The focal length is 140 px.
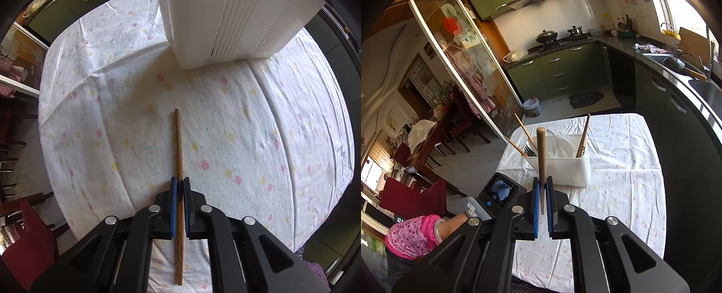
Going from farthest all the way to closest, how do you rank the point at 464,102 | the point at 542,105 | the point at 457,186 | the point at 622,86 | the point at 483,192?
1. the point at 542,105
2. the point at 457,186
3. the point at 464,102
4. the point at 622,86
5. the point at 483,192

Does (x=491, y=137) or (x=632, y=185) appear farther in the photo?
(x=491, y=137)

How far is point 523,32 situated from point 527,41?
0.185 metres

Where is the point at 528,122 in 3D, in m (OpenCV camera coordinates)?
(-0.174, -0.392, 1.987)

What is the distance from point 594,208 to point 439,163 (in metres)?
3.068

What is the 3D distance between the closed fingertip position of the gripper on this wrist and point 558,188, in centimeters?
29.4

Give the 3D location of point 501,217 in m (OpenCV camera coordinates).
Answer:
(-0.021, 0.036, 0.065)

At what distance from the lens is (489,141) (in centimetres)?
203.0

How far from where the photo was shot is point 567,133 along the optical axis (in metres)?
0.533

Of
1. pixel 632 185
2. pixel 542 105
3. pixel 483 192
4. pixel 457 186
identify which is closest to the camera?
pixel 483 192

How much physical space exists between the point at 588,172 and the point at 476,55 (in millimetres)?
1569

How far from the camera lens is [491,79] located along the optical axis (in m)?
1.388

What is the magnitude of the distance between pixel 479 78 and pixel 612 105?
61.74 inches

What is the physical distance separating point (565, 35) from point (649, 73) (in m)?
1.699

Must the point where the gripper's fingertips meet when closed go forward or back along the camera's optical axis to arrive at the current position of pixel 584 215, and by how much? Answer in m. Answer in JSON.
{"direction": "back", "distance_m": 0.061}

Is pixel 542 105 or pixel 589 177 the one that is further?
pixel 542 105

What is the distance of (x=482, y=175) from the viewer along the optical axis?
1.668 meters

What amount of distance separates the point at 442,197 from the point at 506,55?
1.947 meters

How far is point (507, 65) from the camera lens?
1619 mm

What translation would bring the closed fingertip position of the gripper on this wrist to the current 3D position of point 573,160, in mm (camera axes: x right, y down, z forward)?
(64, -13, 137)

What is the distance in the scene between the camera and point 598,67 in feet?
4.968

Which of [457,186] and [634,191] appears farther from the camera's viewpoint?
[457,186]

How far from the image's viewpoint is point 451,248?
42 mm

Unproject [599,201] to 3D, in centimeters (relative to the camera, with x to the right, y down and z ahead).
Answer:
(15.9, 14.1, 33.1)

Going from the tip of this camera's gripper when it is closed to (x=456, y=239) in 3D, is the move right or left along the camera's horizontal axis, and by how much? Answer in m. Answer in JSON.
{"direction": "left", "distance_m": 0.040}

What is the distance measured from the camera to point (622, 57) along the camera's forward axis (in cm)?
81.1

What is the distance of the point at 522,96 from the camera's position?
1.999m
